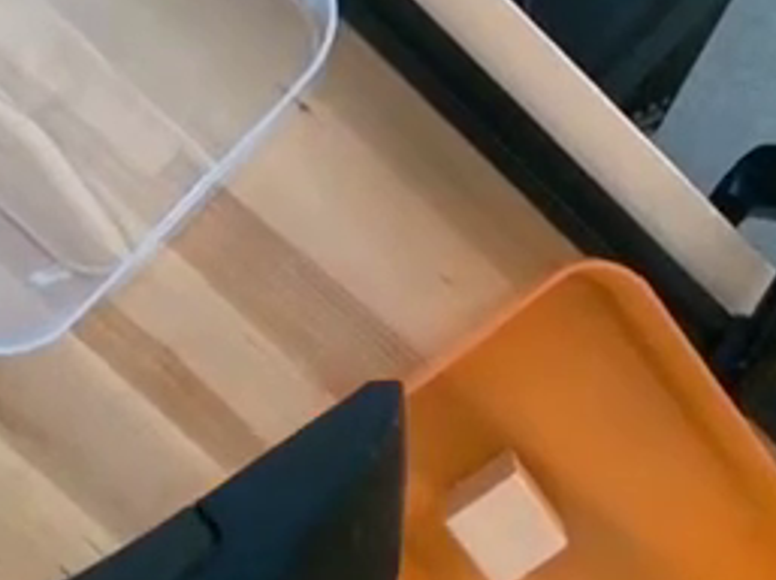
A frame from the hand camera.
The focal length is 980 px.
* **depth of the plain wood cube at (502, 521) (inches):** 13
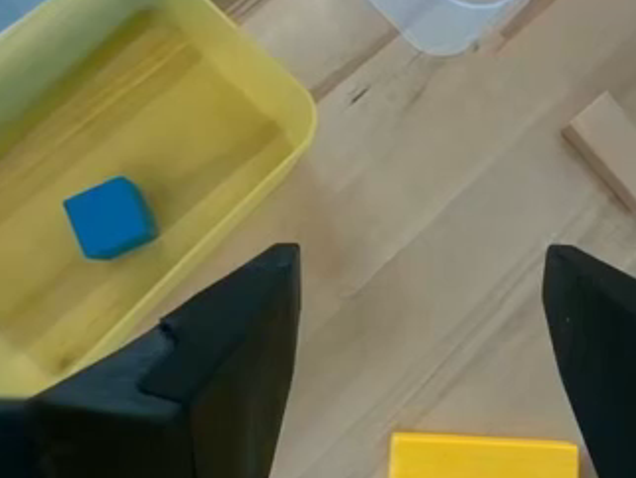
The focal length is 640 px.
* **depth of the blue cube at (109, 218) (inches):** 12
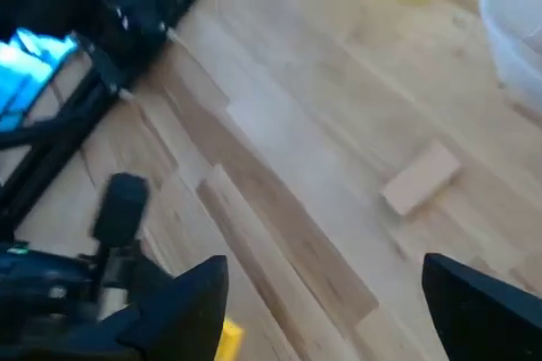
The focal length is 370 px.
* **depth of the wood block at (421, 180) (inches):** 12
